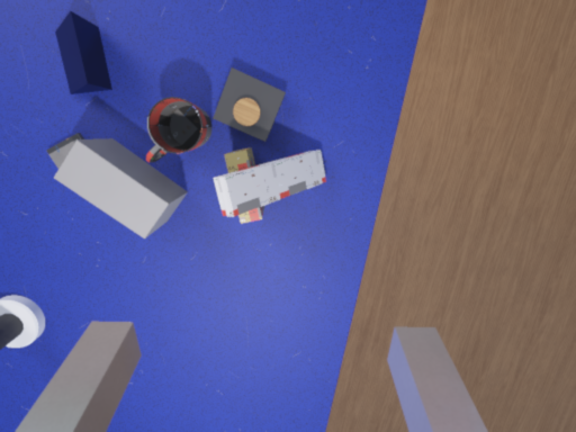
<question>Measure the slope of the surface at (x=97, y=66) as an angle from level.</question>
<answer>90 degrees</answer>
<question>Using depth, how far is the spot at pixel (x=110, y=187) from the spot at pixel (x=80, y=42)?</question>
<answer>18.8 cm</answer>
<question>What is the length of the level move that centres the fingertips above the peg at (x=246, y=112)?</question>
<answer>10.2 cm</answer>
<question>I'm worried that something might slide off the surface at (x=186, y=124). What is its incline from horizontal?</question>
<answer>0 degrees</answer>
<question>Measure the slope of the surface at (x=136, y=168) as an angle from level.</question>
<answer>90 degrees</answer>
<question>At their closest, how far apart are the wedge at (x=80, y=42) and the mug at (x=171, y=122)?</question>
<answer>9.0 cm</answer>
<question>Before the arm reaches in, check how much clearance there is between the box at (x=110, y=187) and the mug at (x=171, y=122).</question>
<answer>1.8 cm</answer>
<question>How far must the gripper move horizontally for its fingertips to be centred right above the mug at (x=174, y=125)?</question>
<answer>15.1 cm</answer>
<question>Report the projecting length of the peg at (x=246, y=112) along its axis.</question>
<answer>0.8 cm</answer>
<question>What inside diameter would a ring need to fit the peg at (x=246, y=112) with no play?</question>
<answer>3.8 cm</answer>
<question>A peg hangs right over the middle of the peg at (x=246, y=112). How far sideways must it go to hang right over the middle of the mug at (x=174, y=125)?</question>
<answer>9.1 cm</answer>
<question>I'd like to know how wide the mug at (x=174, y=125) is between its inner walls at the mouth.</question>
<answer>6.8 cm</answer>
